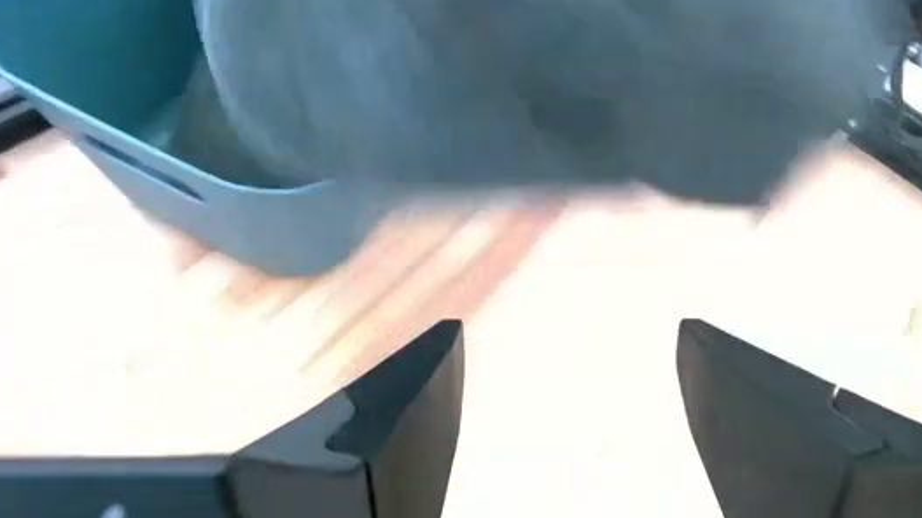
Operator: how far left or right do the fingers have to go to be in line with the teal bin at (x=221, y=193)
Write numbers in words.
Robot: Left by fourteen centimetres.
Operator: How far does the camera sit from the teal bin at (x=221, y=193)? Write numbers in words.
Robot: Twenty-four centimetres.
